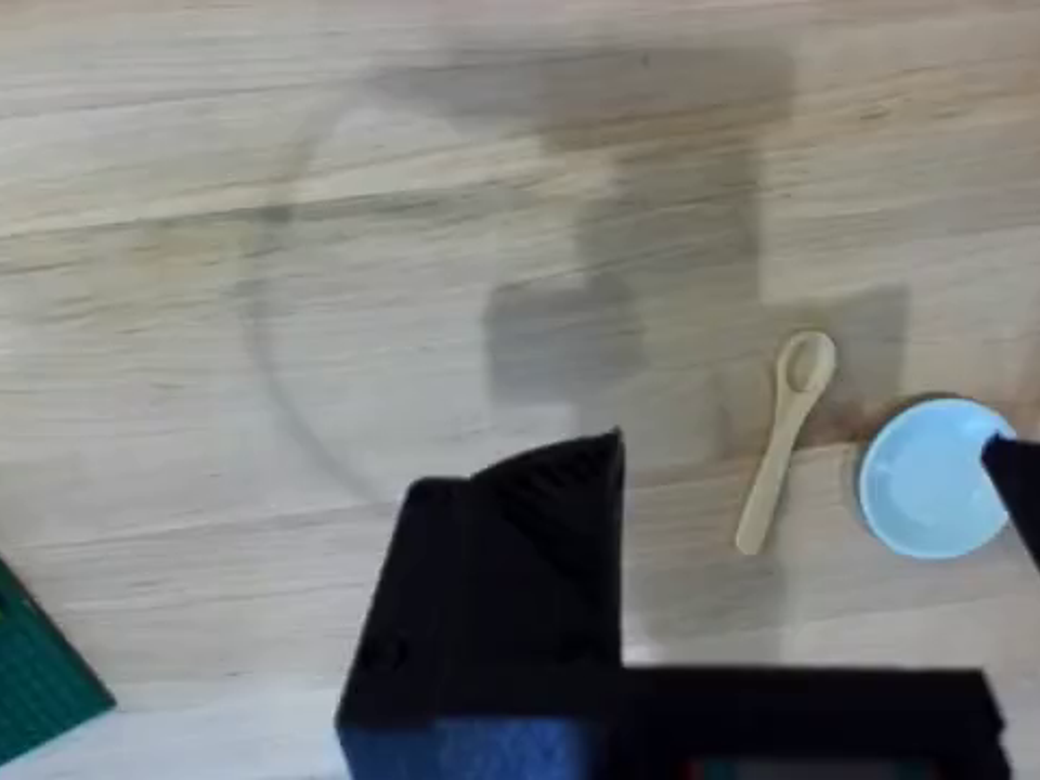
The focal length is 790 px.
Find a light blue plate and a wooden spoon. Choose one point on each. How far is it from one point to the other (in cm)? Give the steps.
Light blue plate: at (930, 501), depth ≈ 37.9 cm
Wooden spoon: at (804, 365), depth ≈ 36.1 cm
Gap across the image ≈ 9.1 cm
Depth gap = 37.9 - 36.1 = 1.8 cm
Total distance = sqrt(gap across the image^2 + depth gap^2) = sqrt(9.1^2 + 1.8^2) = 9.3 cm
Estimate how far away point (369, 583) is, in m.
0.374
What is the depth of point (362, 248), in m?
0.339
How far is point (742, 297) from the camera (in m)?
0.354
